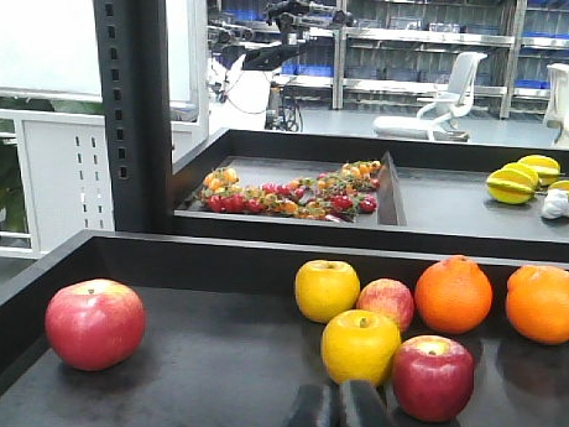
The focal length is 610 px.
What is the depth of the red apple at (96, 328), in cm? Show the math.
Actual span ≈ 8.8 cm
Edges: (82, 283), (109, 365)
Span in the image = √((109 - 82)² + (365 - 283)²) = 86 px
Depth = focal length · actual span / span in the image = 610 · 8.8 / 86 = 62.4 cm
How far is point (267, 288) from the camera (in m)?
0.83
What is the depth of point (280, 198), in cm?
117.6
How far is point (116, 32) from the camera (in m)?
0.74
